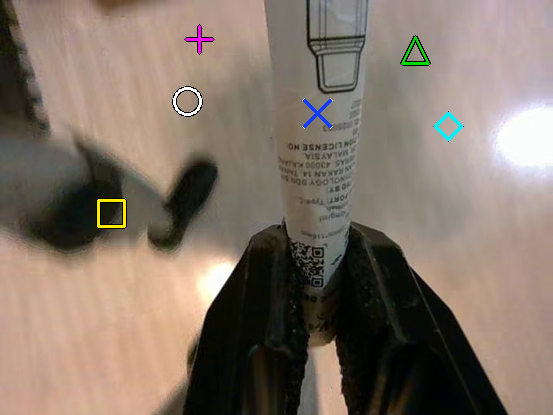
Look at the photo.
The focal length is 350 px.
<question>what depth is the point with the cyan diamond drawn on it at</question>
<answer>Somewhere near 60.8 centimeters.</answer>
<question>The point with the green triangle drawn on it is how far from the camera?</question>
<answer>60.3 centimeters, roughly.</answer>
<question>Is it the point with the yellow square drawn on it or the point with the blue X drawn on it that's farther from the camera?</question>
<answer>Farther: the point with the yellow square drawn on it</answer>
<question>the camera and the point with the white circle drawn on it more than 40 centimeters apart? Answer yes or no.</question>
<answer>yes</answer>
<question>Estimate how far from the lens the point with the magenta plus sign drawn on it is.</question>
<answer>It's 64.5 centimeters away.</answer>
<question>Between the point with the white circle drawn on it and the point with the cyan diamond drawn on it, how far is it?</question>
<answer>roughly 46.3 centimeters</answer>
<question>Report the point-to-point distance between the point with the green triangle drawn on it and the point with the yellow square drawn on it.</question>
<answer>Around 55.3 centimeters.</answer>
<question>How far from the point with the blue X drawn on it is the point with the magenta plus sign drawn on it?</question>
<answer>Somewhere around 66.7 centimeters.</answer>
